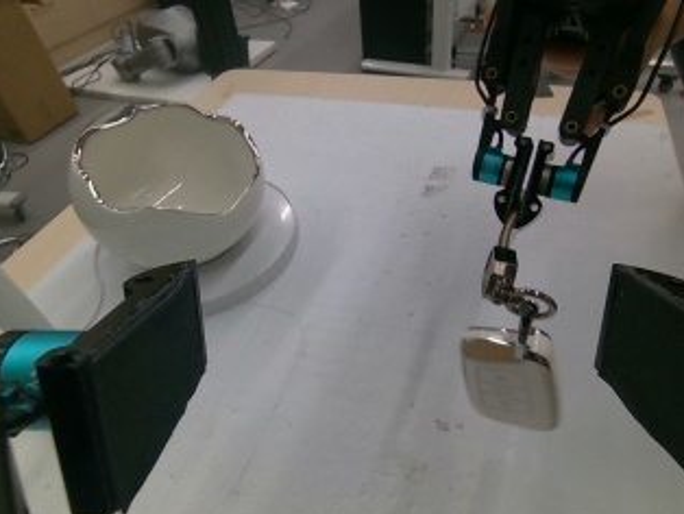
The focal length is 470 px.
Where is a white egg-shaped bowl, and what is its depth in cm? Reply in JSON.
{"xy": [164, 179], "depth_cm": 38.9}
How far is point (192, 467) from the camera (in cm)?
27.0
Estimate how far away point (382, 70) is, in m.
2.198
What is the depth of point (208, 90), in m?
0.672
